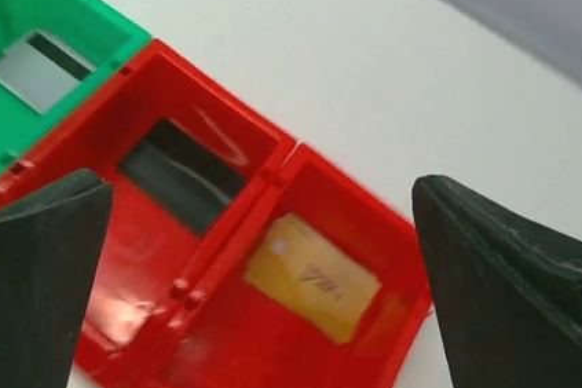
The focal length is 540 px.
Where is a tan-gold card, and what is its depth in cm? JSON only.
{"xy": [295, 267], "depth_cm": 38.2}
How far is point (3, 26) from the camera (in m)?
0.39
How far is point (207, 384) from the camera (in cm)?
33.6
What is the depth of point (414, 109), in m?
0.49
